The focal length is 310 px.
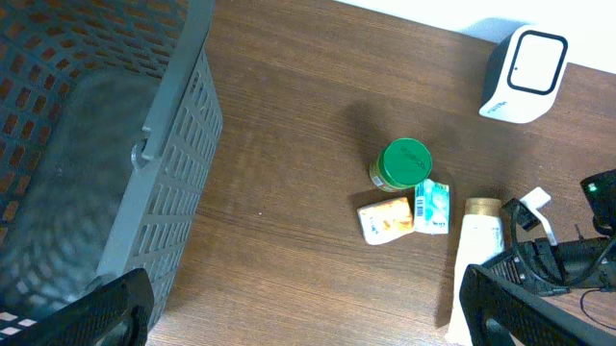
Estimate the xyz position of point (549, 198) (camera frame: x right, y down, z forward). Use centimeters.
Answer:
(36.7, 3.7, 47.3)

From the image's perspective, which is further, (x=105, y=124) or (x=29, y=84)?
(x=105, y=124)

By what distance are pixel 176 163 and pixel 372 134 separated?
12.62 inches

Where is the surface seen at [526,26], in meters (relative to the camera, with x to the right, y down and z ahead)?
(0.323, -0.220, 0.460)

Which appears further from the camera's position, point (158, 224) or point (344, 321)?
point (344, 321)

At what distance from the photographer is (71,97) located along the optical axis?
479mm

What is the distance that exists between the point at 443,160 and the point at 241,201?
0.334m

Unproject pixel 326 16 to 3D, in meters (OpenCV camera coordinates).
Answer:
(0.031, -0.276, 0.546)

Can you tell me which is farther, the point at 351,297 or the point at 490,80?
the point at 490,80

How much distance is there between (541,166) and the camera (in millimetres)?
521

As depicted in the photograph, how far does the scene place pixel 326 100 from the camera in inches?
20.49

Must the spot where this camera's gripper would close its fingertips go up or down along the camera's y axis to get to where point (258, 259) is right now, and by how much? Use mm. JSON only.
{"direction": "down", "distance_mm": 96}

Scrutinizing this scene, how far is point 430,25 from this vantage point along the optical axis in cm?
55.4

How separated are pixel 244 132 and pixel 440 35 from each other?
384mm

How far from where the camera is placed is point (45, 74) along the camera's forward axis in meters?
0.425

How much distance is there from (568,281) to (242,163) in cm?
46.0

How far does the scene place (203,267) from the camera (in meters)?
0.466

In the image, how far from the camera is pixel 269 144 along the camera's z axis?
1.649 ft

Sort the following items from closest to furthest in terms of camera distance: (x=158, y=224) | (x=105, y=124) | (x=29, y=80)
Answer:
(x=158, y=224) → (x=29, y=80) → (x=105, y=124)

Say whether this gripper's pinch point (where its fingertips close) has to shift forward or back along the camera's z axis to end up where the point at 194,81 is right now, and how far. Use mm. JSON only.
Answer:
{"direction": "forward", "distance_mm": 207}

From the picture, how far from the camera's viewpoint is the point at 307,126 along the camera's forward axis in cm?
51.1

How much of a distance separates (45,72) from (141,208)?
0.357m

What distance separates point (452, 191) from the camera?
506 mm

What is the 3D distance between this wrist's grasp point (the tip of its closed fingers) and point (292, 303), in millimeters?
402

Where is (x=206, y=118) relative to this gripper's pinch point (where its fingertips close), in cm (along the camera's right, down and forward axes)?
(-12.2, -10.0, 27.9)

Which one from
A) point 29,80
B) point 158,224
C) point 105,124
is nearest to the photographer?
point 158,224

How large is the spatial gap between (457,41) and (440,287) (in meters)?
0.422
